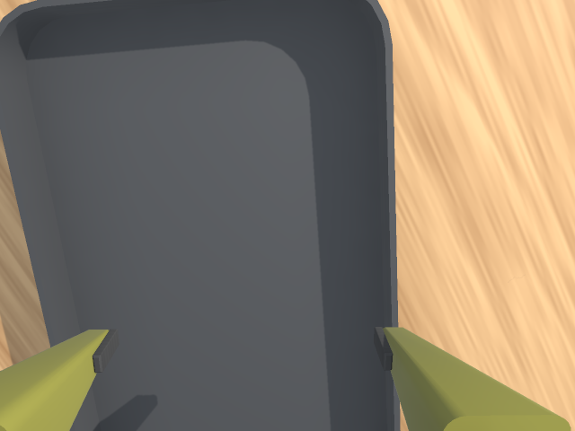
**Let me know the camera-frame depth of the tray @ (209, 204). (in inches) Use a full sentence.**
Seen from the camera, the tray @ (209, 204) lies at a depth of 8.4 in.

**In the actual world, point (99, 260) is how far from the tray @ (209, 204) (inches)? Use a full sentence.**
The Euclidean distance from point (99, 260) to the tray @ (209, 204) measures 2.4 in.

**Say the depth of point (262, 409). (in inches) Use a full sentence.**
Point (262, 409) has a depth from the camera of 9.5 in.

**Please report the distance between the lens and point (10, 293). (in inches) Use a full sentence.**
By my estimate, point (10, 293) is 9.1 in from the camera.

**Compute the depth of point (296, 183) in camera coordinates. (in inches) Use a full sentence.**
Point (296, 183) is at a depth of 8.3 in.

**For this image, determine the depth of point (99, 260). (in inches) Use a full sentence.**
Point (99, 260) appears at a camera distance of 8.7 in.

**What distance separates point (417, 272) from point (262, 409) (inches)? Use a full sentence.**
The direct distance between point (417, 272) and point (262, 409) works out to 4.1 in.

